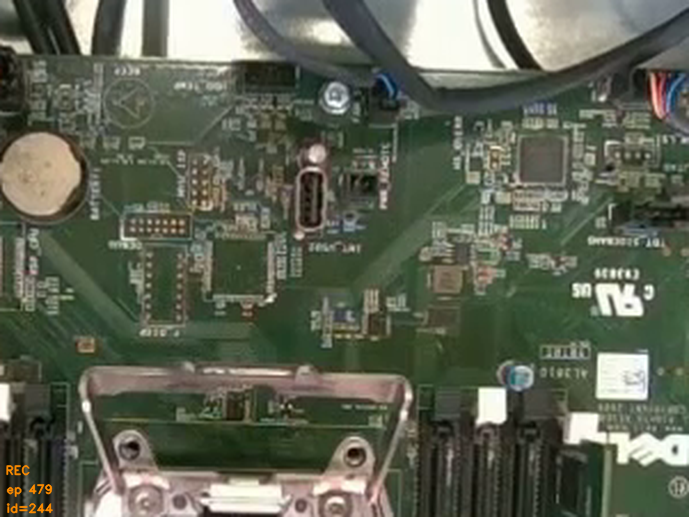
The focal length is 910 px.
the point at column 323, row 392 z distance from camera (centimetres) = 22
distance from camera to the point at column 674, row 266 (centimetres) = 24
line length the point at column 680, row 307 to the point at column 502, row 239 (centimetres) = 5
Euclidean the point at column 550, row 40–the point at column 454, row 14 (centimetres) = 3
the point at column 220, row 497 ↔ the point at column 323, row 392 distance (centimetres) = 4
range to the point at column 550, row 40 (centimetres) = 25
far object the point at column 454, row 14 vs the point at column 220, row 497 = point at column 454, row 14
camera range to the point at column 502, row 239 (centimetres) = 23
